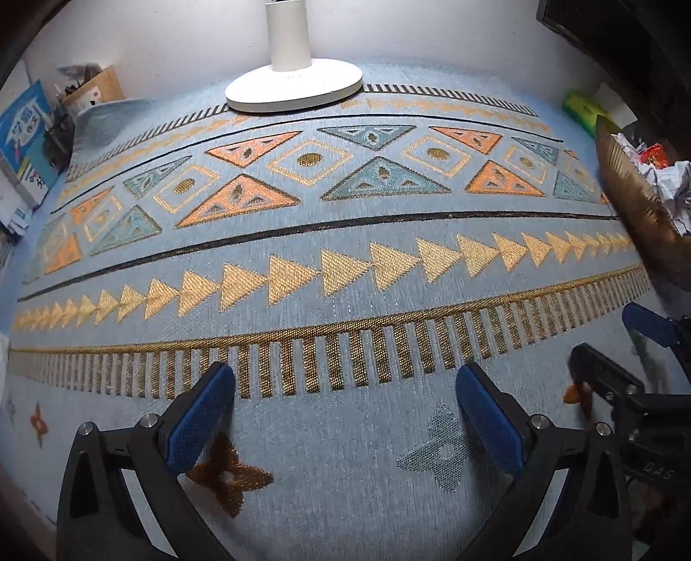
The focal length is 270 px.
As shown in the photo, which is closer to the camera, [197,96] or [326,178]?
[326,178]

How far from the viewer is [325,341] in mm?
119

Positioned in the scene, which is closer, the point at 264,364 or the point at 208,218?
the point at 264,364

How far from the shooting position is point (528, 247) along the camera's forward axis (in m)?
0.142

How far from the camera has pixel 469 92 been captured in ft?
0.831

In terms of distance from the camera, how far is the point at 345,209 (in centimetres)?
15.3

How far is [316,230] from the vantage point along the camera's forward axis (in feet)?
0.481

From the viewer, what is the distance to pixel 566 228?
0.499ft

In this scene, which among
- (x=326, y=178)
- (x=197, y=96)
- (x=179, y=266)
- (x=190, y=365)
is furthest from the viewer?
(x=197, y=96)

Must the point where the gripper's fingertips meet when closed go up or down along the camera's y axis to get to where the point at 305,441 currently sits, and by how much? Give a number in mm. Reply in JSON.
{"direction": "down", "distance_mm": 31}

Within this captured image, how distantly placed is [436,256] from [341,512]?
13.7cm

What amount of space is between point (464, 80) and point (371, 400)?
1.404ft

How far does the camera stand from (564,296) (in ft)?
0.416

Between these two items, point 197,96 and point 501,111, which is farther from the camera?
point 197,96

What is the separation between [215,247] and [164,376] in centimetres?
8.0

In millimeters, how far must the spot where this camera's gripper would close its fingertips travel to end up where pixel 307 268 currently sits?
49

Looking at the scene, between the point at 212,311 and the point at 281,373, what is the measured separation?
0.049m

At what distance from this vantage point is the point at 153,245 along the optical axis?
0.478 ft

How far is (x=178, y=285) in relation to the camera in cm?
13.2

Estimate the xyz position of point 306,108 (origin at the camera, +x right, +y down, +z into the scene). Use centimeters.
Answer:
(-3.5, -17.3, 21.3)

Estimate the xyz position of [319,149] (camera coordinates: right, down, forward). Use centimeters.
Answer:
(-1.7, -10.5, 18.2)

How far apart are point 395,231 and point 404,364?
73 mm

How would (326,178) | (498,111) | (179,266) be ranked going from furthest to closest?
1. (498,111)
2. (326,178)
3. (179,266)

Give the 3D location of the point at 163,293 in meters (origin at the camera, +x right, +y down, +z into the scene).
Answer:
(-0.105, 0.003, 0.130)

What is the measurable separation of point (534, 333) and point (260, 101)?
0.284 meters

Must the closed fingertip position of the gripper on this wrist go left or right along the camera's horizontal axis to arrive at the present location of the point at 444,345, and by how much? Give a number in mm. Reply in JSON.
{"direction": "right", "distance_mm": 48}

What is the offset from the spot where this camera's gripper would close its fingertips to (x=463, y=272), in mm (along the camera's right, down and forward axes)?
(67, -43, 4)
